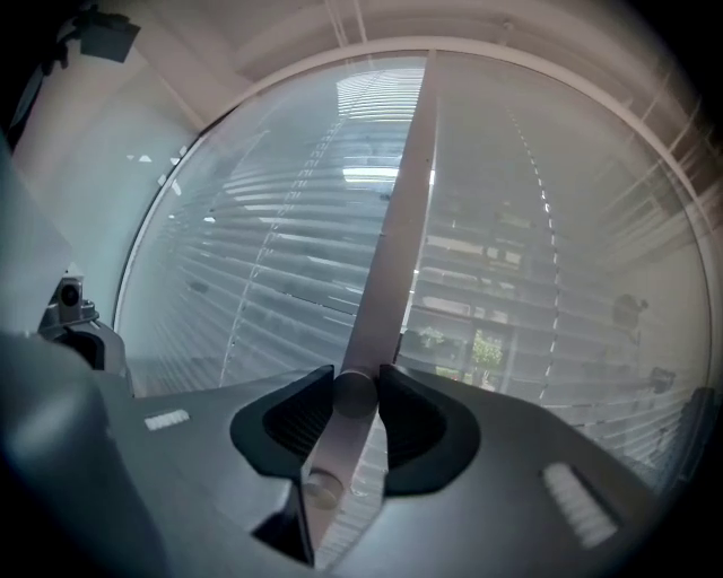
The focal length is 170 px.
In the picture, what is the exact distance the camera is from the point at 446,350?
0.398ft

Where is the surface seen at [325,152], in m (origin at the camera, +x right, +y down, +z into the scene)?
(-0.053, -0.209, 0.231)

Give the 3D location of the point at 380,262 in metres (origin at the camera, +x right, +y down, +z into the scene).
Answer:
(0.015, -0.016, 0.123)

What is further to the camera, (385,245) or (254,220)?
(254,220)

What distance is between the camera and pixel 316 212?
0.20m

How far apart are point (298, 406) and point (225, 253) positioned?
0.27m

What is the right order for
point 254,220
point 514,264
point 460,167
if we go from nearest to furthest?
point 514,264 → point 460,167 → point 254,220

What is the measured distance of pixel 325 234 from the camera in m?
0.18

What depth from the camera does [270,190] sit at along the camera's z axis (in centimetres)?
24.0

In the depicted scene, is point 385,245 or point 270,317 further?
point 270,317

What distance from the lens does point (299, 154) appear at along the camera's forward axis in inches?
9.84

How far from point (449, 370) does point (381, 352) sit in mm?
62

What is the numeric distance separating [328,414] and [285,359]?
3.22 inches

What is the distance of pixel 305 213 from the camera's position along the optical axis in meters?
0.20

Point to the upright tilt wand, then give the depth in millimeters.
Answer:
(386,253), 124 millimeters

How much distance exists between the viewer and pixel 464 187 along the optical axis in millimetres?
150

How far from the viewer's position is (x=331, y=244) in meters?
0.18

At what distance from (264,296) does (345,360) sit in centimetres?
13.0
